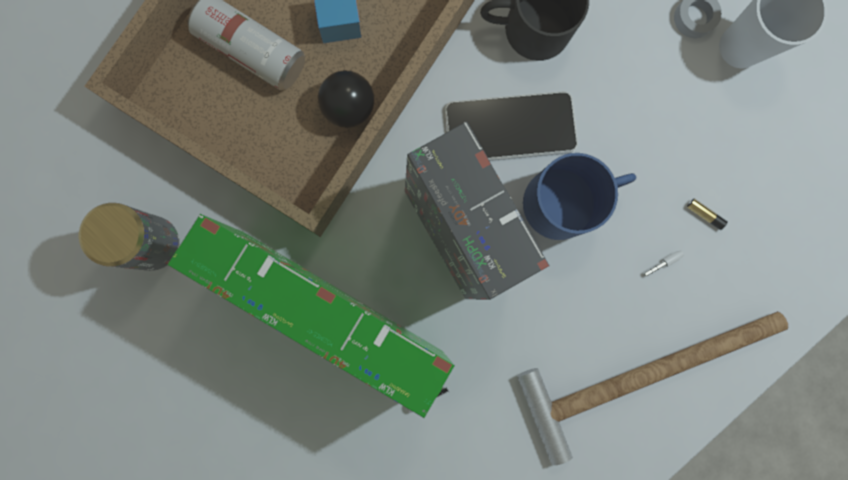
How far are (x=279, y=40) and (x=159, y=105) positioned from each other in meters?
0.171

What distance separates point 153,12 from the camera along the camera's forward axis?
764 millimetres

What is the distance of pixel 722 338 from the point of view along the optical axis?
80.8cm

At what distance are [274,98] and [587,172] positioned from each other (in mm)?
389

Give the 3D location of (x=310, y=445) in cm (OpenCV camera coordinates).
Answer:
(-13.4, 24.2, 80.0)

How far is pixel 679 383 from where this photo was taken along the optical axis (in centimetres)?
82.3

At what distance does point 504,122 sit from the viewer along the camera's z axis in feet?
2.734

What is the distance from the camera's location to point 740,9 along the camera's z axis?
86.6 centimetres

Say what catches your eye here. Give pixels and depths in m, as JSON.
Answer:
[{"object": "ball", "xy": [346, 99], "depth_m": 0.768}, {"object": "block", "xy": [337, 20], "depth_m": 0.790}]

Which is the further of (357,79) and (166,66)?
(166,66)

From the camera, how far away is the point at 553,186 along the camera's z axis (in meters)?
0.833

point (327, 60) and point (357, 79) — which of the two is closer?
point (357, 79)

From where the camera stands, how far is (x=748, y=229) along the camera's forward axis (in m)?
0.842

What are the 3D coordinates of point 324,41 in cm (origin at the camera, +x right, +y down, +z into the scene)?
(-12.2, -24.3, 83.2)

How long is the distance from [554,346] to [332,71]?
1.417 ft

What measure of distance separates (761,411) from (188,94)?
4.670 ft

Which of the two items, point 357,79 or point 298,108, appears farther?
point 298,108

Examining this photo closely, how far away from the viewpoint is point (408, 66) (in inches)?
30.16
